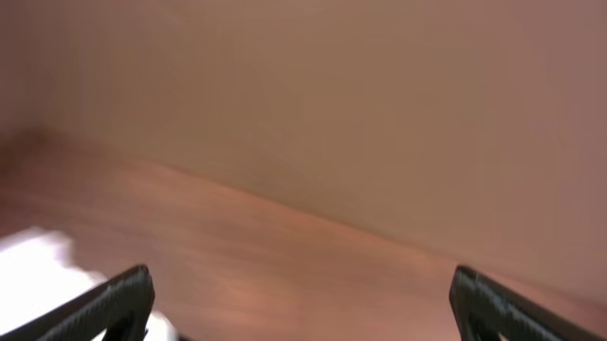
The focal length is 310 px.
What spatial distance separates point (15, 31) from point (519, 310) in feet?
1.703

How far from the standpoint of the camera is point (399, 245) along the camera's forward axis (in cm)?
56.7

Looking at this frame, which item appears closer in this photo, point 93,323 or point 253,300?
point 93,323

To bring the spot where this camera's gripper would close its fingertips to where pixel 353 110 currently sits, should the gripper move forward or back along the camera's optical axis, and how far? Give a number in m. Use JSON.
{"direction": "forward", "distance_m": 0.287}

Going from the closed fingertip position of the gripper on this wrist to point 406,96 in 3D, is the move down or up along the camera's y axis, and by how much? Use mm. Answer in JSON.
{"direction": "up", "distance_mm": 122}

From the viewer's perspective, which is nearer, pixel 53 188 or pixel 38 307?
pixel 38 307

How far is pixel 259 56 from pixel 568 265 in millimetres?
679

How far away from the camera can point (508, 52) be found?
32.2 centimetres

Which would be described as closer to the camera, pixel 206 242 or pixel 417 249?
pixel 206 242

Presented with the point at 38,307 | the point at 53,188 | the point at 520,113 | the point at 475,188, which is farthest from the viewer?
the point at 475,188

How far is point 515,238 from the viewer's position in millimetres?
532

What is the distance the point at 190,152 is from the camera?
461mm

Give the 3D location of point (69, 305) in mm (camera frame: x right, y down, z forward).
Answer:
(-52, 30, 67)

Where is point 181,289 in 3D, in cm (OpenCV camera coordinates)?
(-15.2, 14.6, 37.9)

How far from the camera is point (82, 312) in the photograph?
65 mm

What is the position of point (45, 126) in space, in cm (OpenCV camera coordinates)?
(-38.3, -6.6, 45.0)

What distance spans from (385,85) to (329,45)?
3.12 inches

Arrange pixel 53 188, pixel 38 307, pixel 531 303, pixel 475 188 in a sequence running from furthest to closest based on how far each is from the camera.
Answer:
pixel 475 188, pixel 53 188, pixel 38 307, pixel 531 303

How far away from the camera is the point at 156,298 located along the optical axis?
362 mm

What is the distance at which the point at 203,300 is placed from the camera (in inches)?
14.97

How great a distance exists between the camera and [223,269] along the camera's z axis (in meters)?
0.416

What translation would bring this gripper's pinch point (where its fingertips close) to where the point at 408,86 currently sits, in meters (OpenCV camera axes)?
(0.121, -0.132, 0.260)

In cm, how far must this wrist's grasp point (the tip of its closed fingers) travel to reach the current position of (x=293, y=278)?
37.1

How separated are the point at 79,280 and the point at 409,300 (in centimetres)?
45.9

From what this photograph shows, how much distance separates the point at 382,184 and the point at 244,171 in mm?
212

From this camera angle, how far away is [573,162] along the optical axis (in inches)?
16.03

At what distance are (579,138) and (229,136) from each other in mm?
455
